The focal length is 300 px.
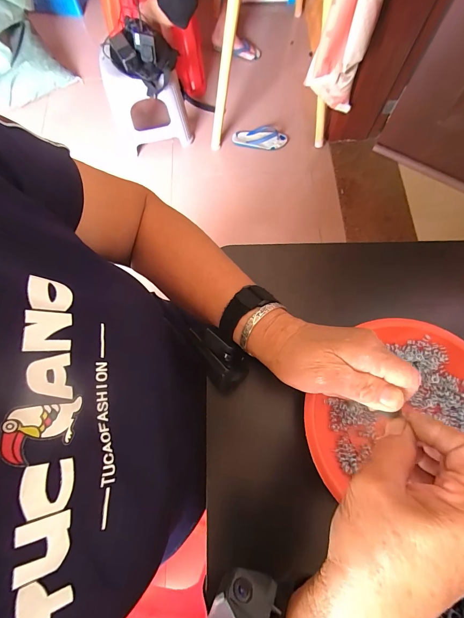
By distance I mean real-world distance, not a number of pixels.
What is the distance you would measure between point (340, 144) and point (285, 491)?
147.1cm

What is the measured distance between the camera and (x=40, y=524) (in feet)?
0.511

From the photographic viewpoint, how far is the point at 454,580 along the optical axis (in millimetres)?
146

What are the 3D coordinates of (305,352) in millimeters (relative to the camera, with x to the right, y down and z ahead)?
(54, 33, 227)

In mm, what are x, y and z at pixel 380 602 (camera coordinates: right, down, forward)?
(73, 145, 151)

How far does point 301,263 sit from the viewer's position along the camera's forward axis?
396 mm

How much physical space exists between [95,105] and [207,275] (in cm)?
167.7

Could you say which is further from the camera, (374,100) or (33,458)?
(374,100)

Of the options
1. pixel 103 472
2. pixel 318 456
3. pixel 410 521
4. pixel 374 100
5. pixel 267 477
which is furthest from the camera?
pixel 374 100

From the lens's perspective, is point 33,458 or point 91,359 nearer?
point 33,458

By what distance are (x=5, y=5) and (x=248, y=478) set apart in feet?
6.116

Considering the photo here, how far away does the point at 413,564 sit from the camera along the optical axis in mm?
148

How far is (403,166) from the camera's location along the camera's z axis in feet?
4.388

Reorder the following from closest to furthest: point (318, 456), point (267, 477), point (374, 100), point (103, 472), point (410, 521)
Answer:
point (410, 521)
point (103, 472)
point (318, 456)
point (267, 477)
point (374, 100)

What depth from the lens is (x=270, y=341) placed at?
0.250 metres

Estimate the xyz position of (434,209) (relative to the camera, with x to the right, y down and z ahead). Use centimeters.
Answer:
(85.3, -42.4, 128.3)

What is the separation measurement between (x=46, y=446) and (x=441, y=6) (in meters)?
1.431

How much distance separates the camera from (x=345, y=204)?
50.92 inches

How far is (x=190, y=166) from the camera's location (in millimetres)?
1389

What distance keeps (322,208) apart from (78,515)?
132.0cm

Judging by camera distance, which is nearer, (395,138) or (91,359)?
(91,359)

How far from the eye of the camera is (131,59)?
1009mm

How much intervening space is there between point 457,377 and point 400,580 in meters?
0.227
